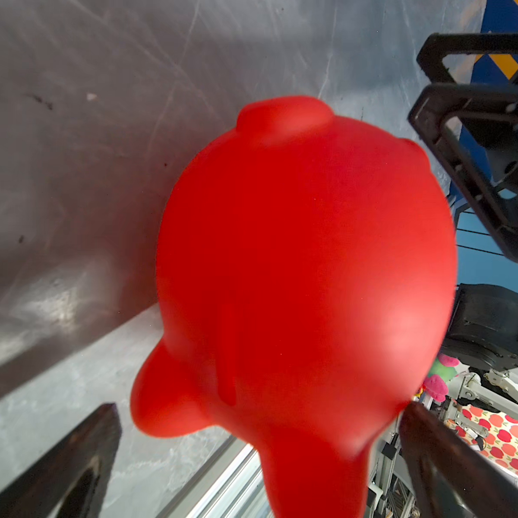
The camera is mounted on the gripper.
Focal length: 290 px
gap fingertips the red piggy bank @ (289,389): 0.027 meters.
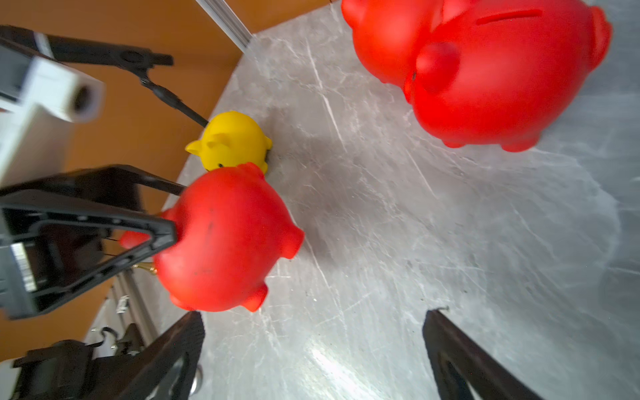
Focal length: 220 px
gap fingertips the red piggy bank @ (236,229): 0.092 meters.
